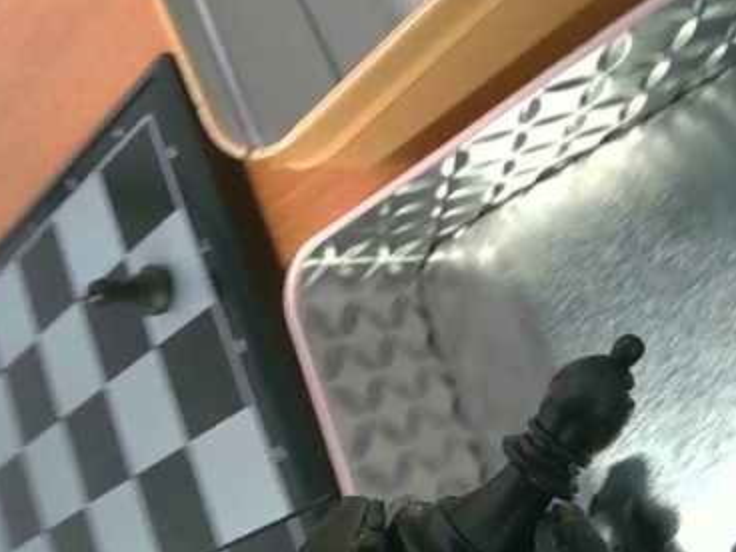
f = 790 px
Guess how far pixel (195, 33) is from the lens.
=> 17.5 cm.
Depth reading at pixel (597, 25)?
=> 15.3 cm.
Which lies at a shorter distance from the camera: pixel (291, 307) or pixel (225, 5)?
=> Pixel (291, 307).
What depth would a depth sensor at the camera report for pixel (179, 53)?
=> 17.0 cm.
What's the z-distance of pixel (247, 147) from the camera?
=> 16.0 cm.
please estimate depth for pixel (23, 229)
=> 30.1 cm.
